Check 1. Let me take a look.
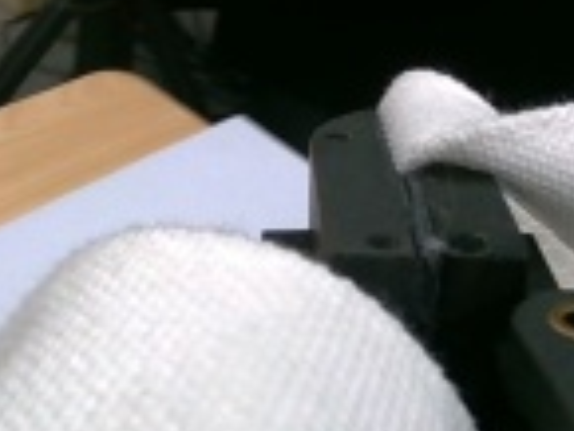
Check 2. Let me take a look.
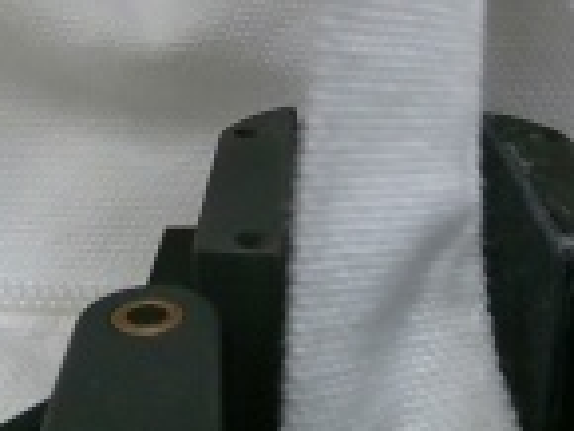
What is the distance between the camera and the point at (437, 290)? 0.1 m
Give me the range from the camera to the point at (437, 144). 0.1 m
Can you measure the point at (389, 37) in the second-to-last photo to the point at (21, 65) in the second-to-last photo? 0.6 m
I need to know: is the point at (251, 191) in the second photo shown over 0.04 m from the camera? yes
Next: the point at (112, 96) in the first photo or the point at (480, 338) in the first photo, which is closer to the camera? the point at (480, 338) in the first photo
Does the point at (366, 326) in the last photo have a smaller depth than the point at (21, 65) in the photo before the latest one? yes
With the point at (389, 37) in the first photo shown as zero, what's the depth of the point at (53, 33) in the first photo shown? 0.2 m
